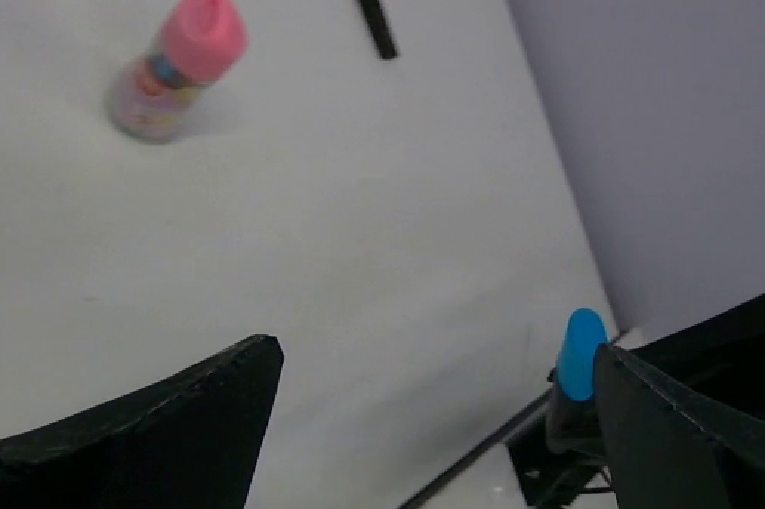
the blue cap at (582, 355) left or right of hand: right
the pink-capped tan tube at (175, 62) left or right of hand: left
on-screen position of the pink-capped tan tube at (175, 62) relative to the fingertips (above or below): above
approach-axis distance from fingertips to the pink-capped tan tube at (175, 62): 24 centimetres
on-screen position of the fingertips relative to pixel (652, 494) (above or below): above
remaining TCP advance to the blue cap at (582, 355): 5 centimetres
